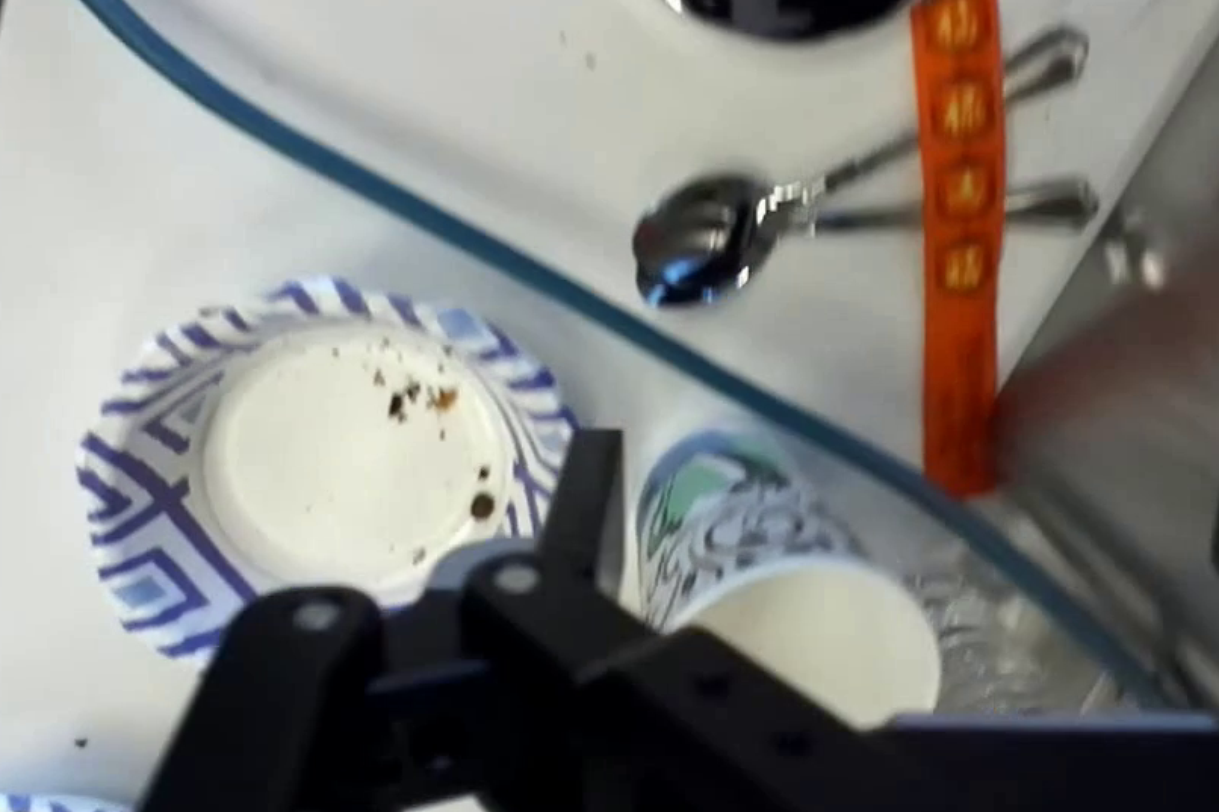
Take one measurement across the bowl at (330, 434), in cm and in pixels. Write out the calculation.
True size ≈ 14.2 cm
Edges: (87, 514), (555, 386)
Apparent size = √((555 - 87)² + (514 - 386)²) = 485 px
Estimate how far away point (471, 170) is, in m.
0.346
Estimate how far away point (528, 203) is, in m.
0.354
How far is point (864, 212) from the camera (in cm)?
37.8
